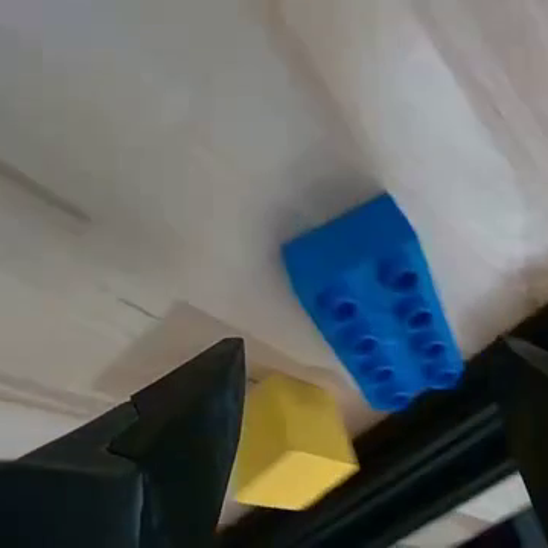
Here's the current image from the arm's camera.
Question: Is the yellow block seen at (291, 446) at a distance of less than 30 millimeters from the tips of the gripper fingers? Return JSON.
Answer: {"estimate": false}

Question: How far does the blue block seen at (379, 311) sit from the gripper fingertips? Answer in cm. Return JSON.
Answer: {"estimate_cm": 2.0}

